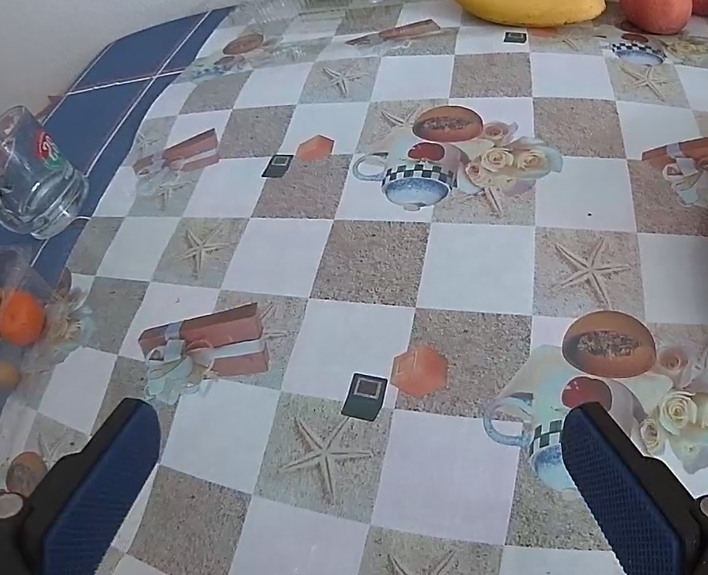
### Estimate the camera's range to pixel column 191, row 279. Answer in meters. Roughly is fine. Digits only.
0.34

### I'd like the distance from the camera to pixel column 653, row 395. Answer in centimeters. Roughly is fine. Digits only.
21

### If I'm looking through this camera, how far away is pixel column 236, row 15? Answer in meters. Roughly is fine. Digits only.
0.56

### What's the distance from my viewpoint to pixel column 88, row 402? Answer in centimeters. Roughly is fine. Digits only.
31

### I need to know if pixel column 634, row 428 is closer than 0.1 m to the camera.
no

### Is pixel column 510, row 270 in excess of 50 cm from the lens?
no

